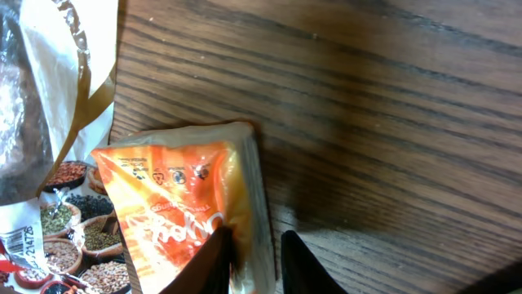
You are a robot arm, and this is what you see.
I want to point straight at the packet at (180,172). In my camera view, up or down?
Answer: up
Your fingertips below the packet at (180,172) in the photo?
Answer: yes
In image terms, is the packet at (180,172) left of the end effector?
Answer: yes
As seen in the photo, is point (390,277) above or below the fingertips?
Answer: below
